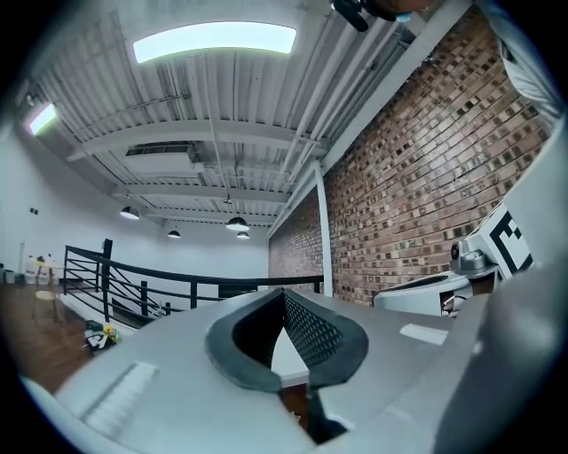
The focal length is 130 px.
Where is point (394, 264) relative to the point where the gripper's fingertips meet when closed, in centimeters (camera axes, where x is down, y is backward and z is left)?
(24.0, -69.8, -80.8)

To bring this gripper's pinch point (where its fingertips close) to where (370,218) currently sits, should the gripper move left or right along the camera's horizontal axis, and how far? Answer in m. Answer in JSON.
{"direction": "right", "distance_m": 0.764}

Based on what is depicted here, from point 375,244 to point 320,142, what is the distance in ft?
5.726

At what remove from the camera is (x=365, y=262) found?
1097mm

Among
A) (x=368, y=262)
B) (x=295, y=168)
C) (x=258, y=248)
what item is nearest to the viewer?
(x=368, y=262)

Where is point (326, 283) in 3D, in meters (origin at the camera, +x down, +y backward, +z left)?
(0.644, -1.381, -0.465)

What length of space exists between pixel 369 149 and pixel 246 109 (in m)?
1.622

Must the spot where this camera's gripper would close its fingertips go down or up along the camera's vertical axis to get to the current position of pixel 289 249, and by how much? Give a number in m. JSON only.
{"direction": "down", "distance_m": 0.564}

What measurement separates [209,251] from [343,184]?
564.7 cm

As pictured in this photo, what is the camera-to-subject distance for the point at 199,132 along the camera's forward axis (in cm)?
139.7

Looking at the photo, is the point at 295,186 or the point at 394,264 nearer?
the point at 394,264

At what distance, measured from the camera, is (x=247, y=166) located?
2365 millimetres

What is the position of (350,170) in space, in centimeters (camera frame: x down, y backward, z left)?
(-61.3, -135.9, -74.1)

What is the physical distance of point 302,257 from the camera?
254.3cm

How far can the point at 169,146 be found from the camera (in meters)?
1.647

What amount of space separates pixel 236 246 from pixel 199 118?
16.077ft

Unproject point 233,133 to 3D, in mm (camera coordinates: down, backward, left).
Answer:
(-1210, -1508, 659)

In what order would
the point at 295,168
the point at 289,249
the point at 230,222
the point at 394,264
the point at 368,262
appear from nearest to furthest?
the point at 394,264 → the point at 368,262 → the point at 295,168 → the point at 230,222 → the point at 289,249

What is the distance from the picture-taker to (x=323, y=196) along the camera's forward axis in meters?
1.637

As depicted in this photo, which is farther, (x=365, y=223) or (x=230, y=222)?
(x=230, y=222)

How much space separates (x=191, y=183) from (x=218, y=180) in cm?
84.7

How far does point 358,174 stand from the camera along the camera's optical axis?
1227 mm

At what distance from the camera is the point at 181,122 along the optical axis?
136.3cm

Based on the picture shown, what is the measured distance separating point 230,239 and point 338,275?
5.127 metres

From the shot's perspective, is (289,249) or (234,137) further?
(289,249)

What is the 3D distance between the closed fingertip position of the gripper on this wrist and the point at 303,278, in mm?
1541

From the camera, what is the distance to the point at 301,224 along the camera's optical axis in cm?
273.4
